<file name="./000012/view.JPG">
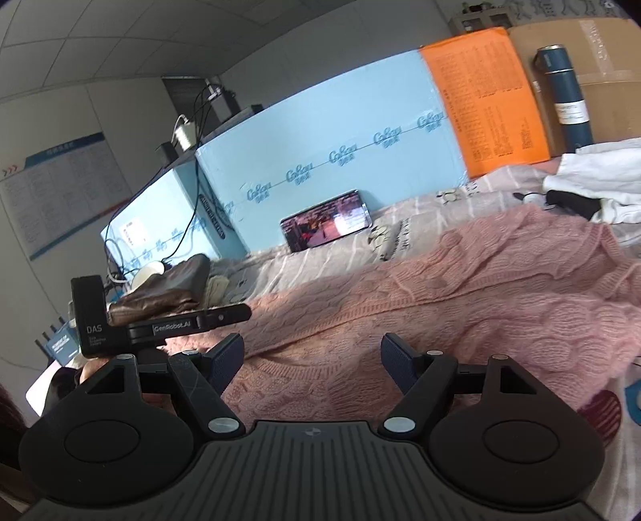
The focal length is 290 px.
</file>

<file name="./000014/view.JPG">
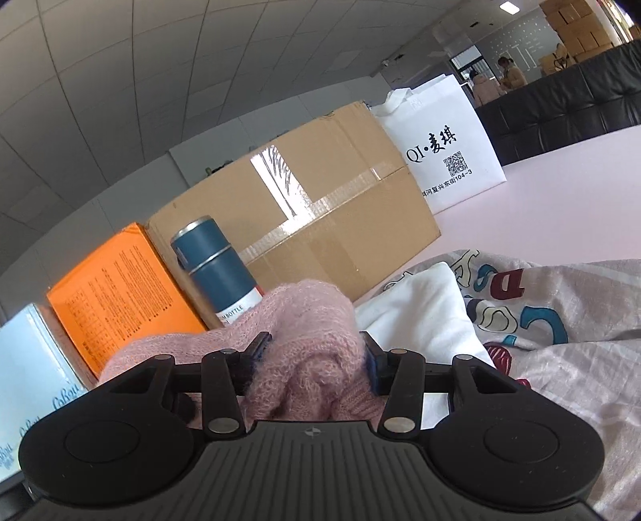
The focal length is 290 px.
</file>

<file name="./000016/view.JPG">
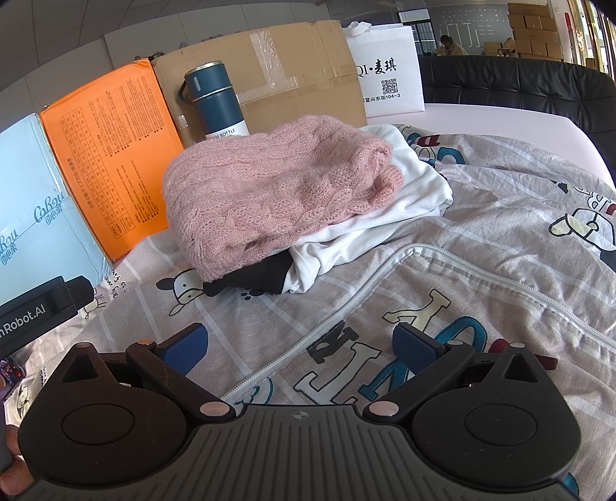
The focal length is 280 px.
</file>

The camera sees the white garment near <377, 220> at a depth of 0.23 meters.
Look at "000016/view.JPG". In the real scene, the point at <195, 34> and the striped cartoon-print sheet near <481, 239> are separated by 4.68 meters, point to point.
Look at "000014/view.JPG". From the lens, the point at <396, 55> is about 4.60 meters away.
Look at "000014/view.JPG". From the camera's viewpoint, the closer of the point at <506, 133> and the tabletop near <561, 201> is the tabletop near <561, 201>.
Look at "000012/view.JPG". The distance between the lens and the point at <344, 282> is 0.34 meters.
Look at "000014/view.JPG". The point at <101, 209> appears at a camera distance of 3.22 meters.
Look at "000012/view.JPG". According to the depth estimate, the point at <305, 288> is 0.37 meters from the camera.
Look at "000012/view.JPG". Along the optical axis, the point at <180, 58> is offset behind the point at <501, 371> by 2.58 meters.
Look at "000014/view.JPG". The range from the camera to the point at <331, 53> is 3.43 meters.
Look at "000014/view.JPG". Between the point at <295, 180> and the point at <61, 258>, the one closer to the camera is the point at <295, 180>.
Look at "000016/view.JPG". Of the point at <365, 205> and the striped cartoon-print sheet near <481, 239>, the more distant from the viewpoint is the point at <365, 205>.
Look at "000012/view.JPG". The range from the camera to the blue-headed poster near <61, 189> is 1.68 meters.
